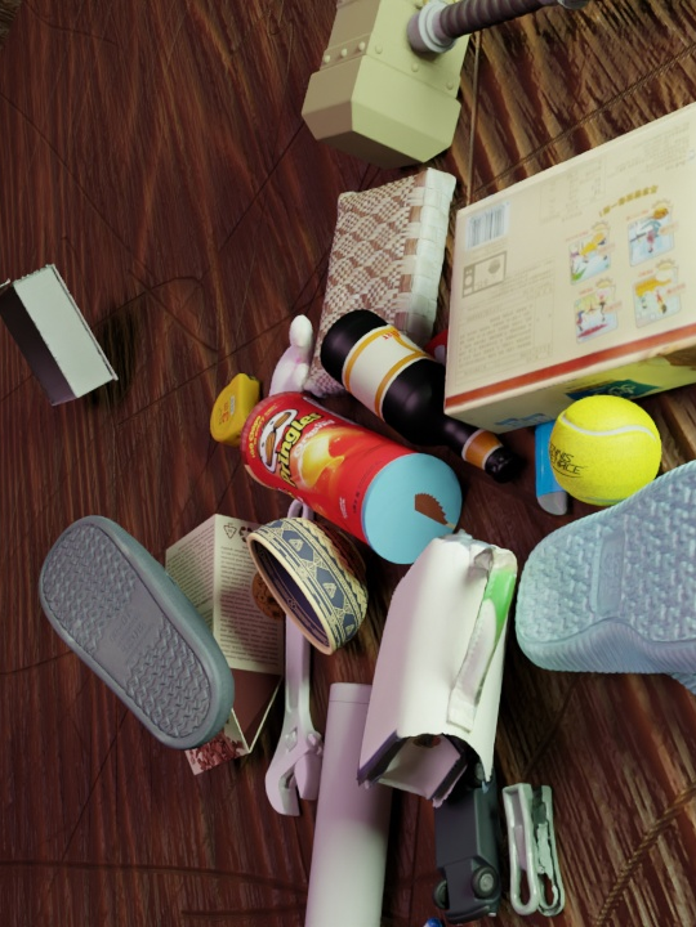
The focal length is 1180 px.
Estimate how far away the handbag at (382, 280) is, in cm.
98.2
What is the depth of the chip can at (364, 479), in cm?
92.9
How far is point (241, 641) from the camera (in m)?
1.012
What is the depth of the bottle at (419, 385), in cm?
85.8
